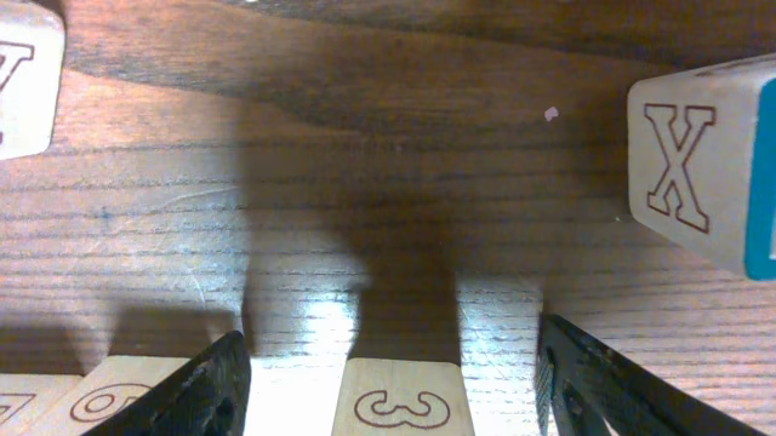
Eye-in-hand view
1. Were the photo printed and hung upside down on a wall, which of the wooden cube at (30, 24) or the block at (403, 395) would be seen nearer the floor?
the wooden cube
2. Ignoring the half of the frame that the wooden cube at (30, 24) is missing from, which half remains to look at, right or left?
left
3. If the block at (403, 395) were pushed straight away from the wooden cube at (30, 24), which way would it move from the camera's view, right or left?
right
